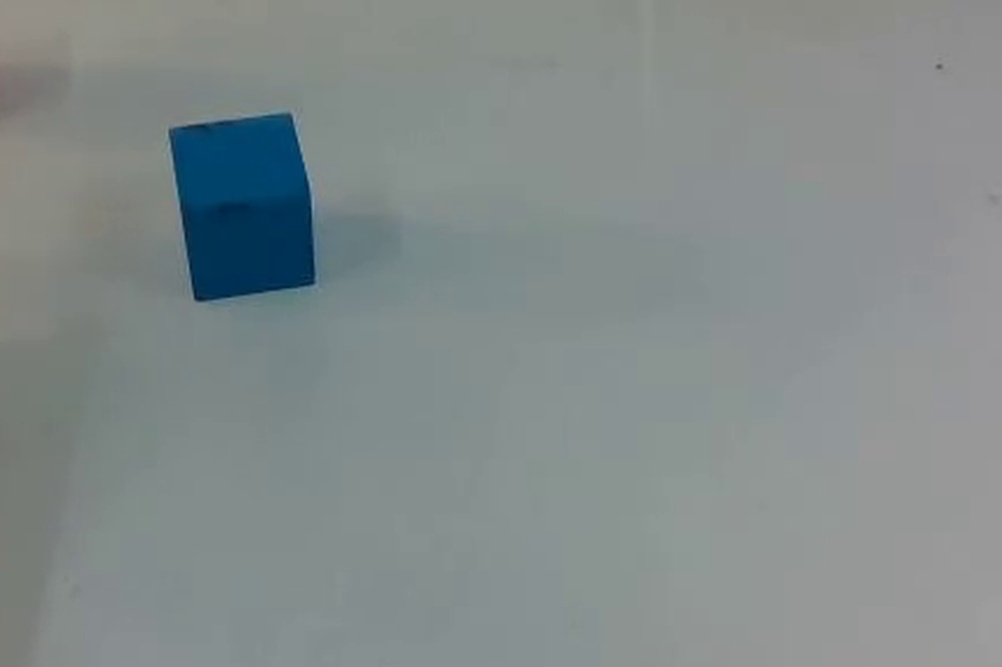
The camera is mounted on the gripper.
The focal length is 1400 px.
**Test: the blue cube width greater than 2.8 centimeters? Write 1 for yes and 0 for no.**
1

**How far is the blue cube from me, looking through this camera?**
53.2 centimeters.

